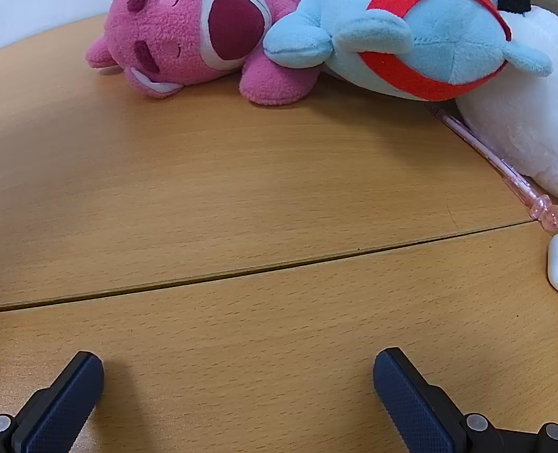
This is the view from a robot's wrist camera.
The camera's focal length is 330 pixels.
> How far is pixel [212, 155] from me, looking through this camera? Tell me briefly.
19.5 cm, roughly.
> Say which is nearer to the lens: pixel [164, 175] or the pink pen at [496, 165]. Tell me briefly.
Should be pixel [164, 175].
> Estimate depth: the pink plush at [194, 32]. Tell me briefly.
It's about 20.2 cm away.
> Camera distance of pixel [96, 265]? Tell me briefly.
Close to 13.6 cm.
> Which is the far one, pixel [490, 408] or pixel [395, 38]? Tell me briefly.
Pixel [395, 38] is further away.
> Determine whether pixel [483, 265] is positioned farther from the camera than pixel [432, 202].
no
